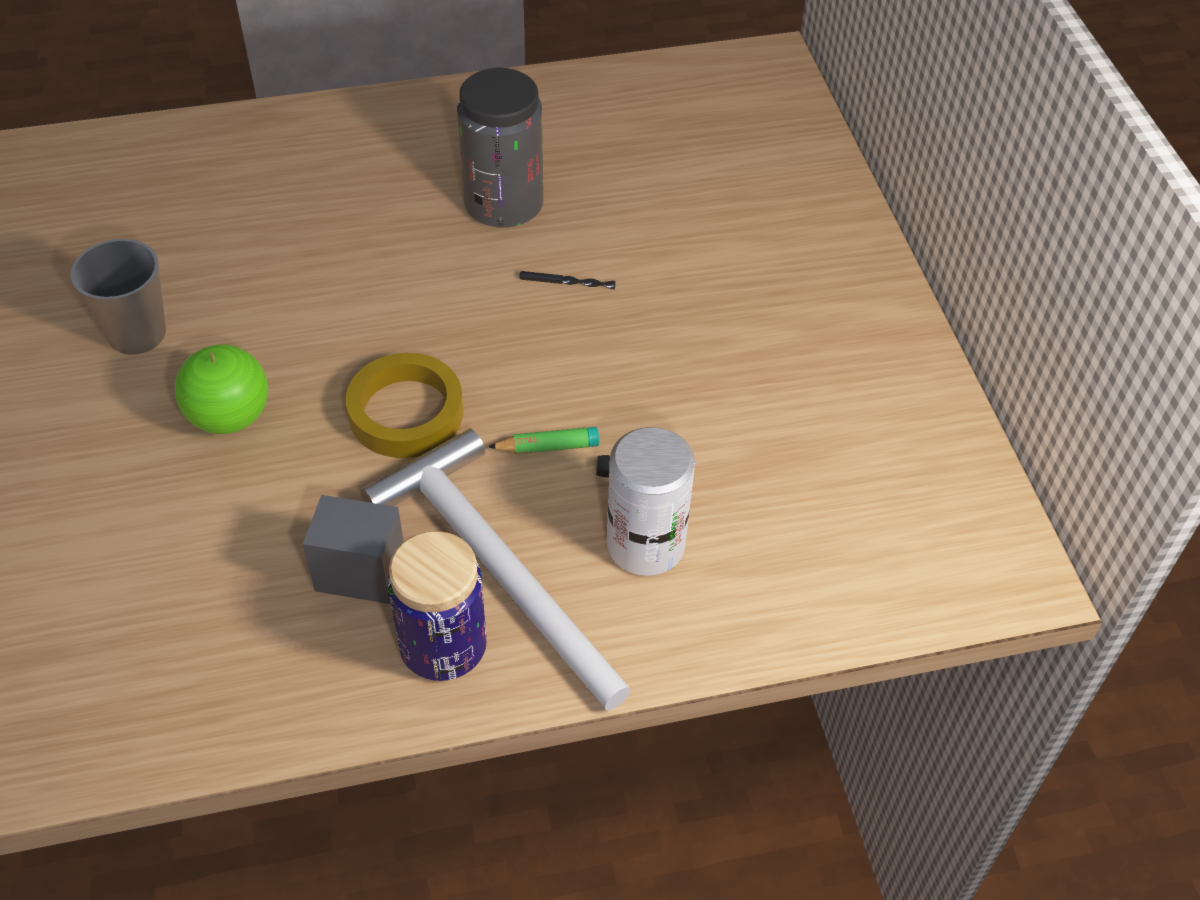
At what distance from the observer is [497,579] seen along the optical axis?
3.817 ft

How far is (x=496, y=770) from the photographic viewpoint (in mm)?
2012

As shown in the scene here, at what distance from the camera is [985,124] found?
4.067 ft

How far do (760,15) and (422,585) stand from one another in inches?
93.58

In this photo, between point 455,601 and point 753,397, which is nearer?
point 455,601

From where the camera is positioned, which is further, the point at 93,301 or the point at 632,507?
the point at 93,301

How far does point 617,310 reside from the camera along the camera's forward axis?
1.371 metres

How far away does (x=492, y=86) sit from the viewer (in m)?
1.352

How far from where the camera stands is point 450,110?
5.087 feet

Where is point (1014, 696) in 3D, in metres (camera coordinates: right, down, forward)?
(0.399, 0.237, 1.378)

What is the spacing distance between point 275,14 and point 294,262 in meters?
1.434

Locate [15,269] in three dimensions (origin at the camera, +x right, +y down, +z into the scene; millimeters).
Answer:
(-568, -175, 1390)

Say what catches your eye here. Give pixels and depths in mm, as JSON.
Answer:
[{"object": "jar", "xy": [501, 147], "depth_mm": 1350}, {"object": "block", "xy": [352, 547], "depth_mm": 1115}]

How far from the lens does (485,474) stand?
124.7cm

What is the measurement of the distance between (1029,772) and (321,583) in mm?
702

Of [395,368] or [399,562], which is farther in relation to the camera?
[395,368]

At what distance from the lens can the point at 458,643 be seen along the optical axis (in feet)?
3.539

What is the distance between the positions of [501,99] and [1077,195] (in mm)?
534
